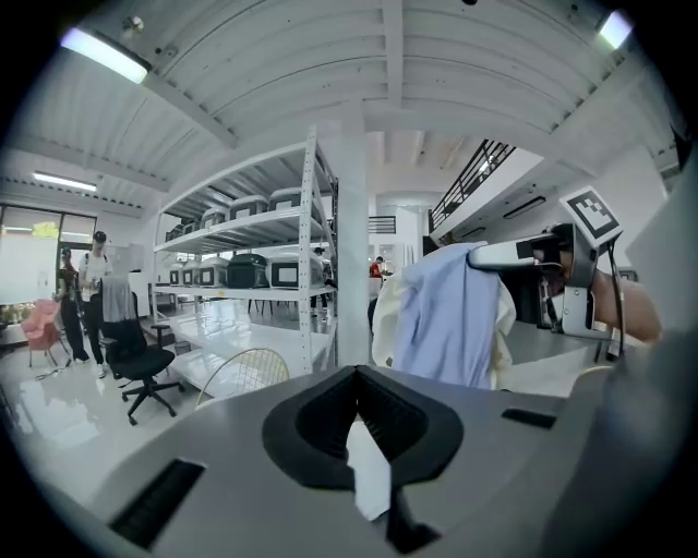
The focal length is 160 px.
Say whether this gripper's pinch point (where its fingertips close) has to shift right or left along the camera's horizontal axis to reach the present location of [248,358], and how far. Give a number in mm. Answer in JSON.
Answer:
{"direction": "left", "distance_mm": 599}

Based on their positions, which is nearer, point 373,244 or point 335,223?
point 335,223

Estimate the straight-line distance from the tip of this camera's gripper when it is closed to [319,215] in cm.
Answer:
102.9

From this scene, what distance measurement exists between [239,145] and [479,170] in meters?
4.43

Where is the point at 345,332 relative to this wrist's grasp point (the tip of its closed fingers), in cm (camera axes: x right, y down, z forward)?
(-6.7, 32.3, 108.5)

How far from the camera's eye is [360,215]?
1149 millimetres

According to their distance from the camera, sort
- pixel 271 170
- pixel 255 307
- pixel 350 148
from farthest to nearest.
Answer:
pixel 255 307
pixel 350 148
pixel 271 170

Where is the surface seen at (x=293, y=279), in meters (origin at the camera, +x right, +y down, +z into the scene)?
(-0.339, -0.018, 0.909)

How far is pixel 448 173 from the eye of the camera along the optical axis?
5.27 meters

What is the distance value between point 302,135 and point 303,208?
128.6cm

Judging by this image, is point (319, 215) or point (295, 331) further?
point (295, 331)

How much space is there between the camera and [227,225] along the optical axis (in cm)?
83.5

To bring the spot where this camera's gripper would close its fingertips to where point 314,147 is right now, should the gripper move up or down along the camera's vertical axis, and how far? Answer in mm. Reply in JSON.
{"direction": "up", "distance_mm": 793}

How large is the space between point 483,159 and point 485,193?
0.98 meters

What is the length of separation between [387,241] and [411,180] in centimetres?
263.2

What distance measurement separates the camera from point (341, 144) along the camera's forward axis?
1142 mm

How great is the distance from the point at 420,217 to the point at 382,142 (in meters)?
3.97

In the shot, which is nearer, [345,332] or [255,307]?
[345,332]

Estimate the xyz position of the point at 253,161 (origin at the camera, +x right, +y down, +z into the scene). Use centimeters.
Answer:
(-62.8, -76.6, 80.4)

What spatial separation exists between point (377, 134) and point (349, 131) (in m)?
4.80

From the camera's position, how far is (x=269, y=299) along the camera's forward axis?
2.581ft

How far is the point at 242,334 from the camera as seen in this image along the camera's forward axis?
122.5 centimetres

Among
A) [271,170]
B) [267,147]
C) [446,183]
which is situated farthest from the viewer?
[446,183]

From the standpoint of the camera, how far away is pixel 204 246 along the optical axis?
128.4 cm

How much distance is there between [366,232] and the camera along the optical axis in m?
1.17

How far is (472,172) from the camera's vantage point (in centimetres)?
300.8

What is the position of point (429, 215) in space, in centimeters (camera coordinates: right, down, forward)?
(300.3, -267.4, 588.3)
